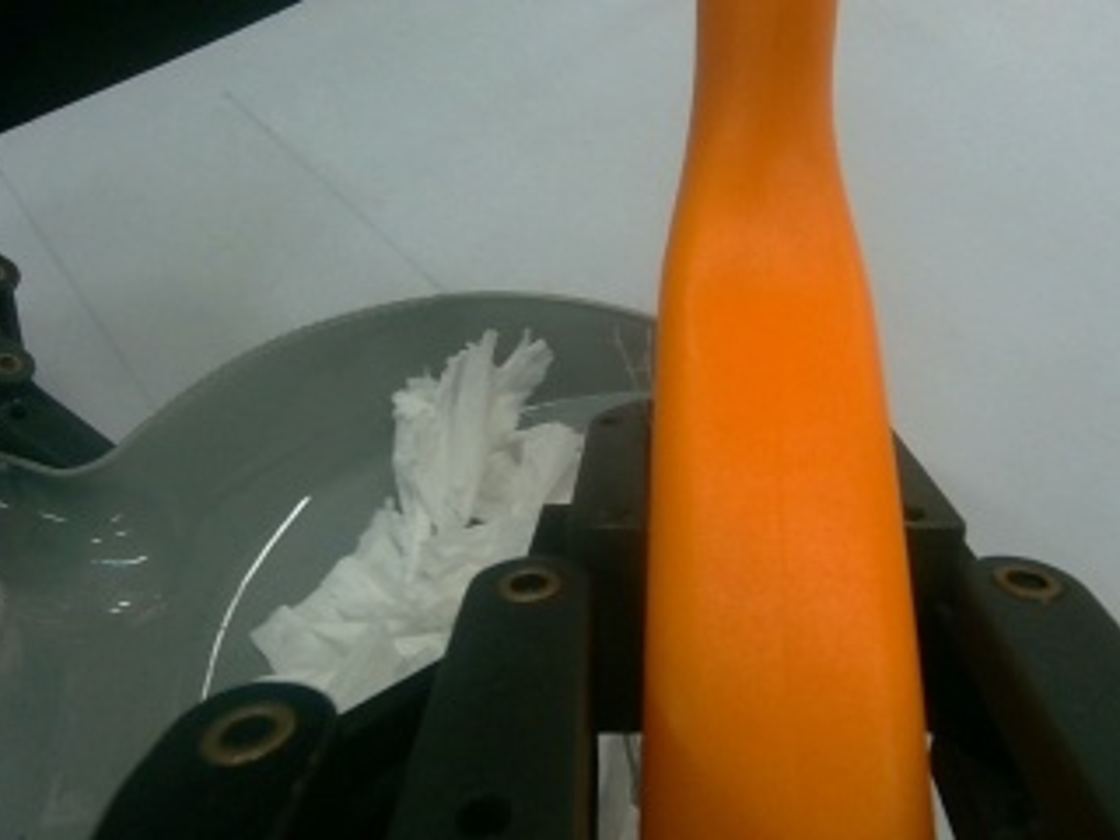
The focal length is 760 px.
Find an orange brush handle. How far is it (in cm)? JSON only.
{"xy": [785, 757], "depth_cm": 6.3}
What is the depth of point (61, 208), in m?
0.296
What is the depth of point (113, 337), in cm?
25.2
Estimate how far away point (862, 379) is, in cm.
8.0
